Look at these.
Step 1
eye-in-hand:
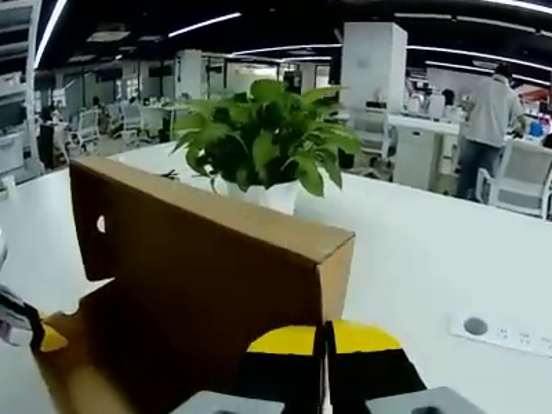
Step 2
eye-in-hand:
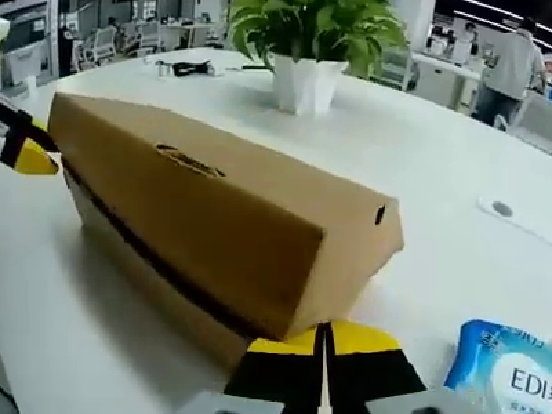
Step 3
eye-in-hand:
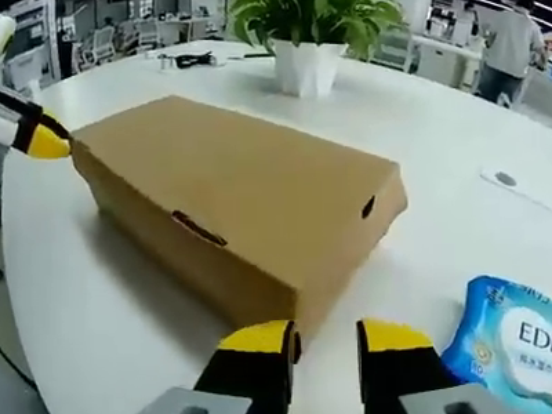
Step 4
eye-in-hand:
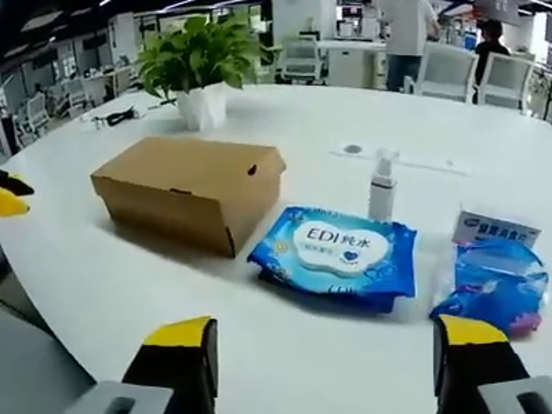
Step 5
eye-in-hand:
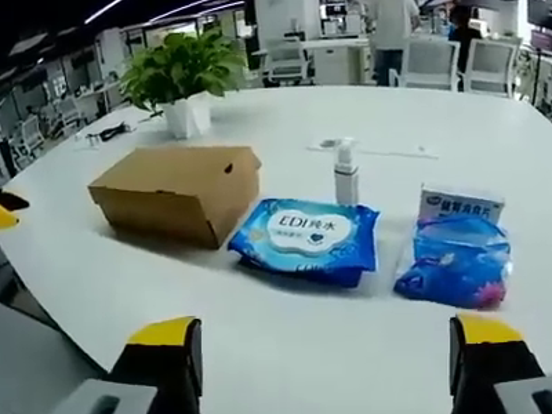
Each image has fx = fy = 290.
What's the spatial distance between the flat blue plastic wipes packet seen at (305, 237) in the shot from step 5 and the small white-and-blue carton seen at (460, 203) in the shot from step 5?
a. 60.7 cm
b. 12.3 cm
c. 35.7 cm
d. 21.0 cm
d.
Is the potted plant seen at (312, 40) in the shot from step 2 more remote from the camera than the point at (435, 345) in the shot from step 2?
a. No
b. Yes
b.
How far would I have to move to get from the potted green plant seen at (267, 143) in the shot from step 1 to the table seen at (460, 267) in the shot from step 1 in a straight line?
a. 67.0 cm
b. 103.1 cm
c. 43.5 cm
c.
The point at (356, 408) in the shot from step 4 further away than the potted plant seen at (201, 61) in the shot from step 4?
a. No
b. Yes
a.
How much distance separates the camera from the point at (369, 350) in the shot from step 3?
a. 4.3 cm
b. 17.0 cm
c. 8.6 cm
c.
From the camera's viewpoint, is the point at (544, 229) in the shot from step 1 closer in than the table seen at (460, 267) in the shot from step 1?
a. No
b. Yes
a.
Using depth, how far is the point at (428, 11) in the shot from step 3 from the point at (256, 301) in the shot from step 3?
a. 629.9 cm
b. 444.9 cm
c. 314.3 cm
a.
